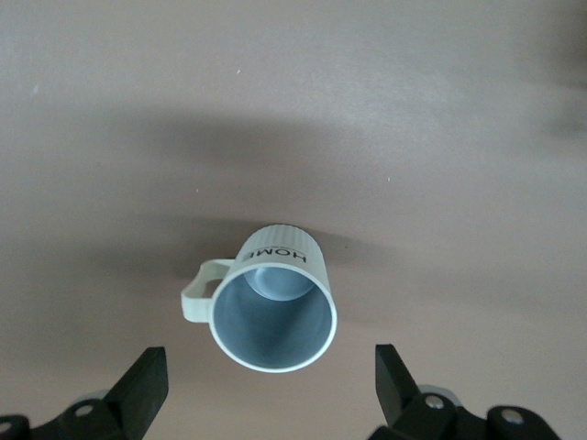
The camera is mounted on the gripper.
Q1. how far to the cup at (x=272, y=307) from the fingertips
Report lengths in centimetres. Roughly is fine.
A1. 16 centimetres

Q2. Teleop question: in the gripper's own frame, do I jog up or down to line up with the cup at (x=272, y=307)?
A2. down

